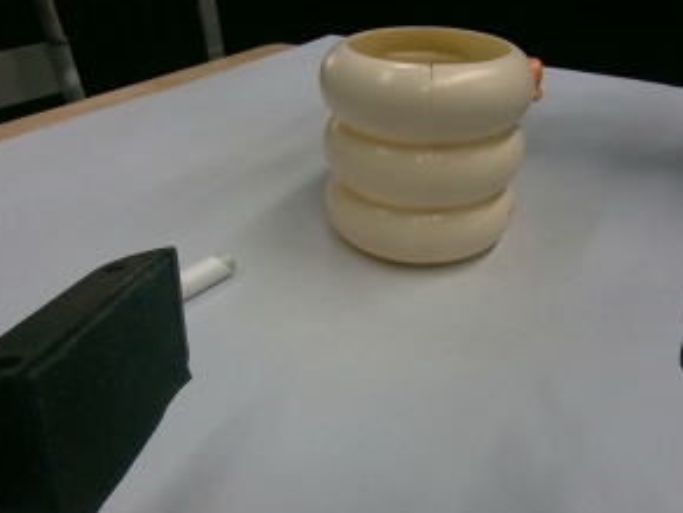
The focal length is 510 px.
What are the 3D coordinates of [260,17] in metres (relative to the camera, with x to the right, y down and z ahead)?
(-0.239, -0.720, 1.542)

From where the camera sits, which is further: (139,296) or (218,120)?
(218,120)

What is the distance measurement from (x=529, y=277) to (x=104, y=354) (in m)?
0.223

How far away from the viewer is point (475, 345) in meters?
0.216

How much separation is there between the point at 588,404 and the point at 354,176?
0.464 feet

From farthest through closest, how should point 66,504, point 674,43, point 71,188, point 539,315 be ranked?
point 674,43 > point 71,188 > point 539,315 > point 66,504

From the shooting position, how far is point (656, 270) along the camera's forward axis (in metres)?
0.255

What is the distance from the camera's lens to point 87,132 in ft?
1.395

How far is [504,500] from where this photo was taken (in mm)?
160

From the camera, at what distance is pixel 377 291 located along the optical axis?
249 mm

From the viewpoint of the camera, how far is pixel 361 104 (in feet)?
0.717

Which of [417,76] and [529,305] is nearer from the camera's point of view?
[417,76]

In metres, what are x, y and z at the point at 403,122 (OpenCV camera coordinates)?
(0.027, -0.057, 0.214)

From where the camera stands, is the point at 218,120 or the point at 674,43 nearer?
the point at 218,120

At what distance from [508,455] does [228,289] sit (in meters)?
0.149

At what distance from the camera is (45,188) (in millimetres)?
348

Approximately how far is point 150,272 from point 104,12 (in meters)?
2.310

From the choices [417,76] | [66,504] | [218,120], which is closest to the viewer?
[66,504]

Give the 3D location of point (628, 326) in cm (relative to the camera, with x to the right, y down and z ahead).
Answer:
(13.2, 3.2, 22.2)

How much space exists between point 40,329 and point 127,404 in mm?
16

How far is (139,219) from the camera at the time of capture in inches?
12.25

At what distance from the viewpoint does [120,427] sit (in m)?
0.073

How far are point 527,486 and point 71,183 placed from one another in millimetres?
329
